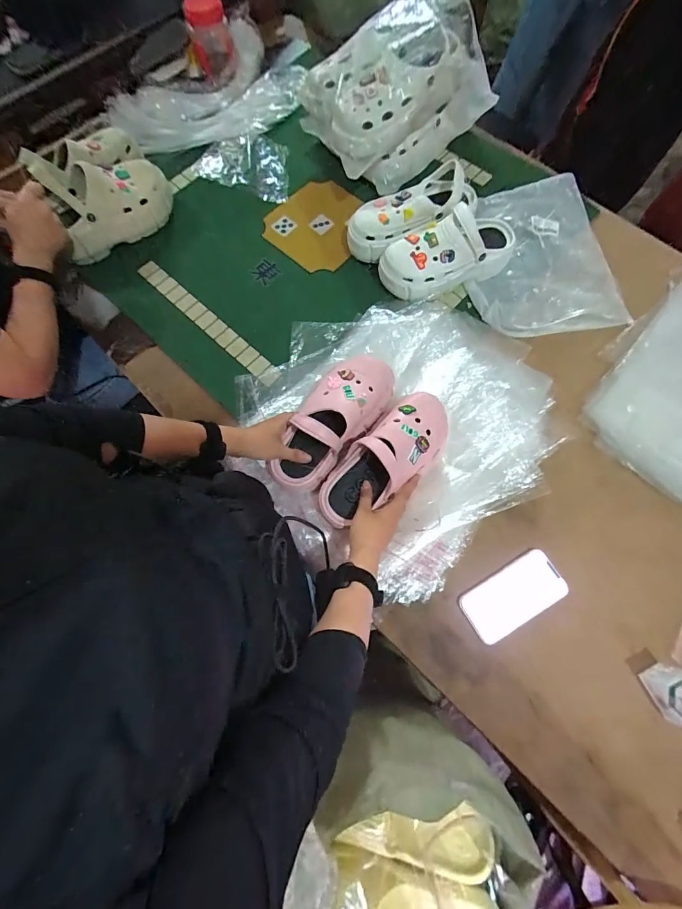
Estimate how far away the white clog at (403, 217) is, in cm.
75.8
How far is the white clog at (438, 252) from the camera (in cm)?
73.1
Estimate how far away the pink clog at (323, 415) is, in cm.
58.6
